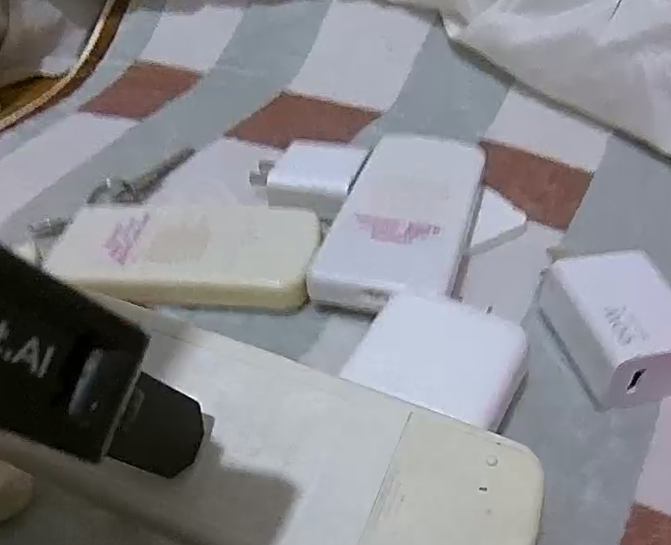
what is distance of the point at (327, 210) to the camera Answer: 31.8 cm
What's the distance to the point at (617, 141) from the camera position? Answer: 38.4 cm
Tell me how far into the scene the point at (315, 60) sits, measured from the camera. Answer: 44.9 cm
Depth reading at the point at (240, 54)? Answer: 46.6 cm
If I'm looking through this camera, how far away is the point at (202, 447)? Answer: 14.4 cm
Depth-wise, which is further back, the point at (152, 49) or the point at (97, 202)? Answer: the point at (152, 49)
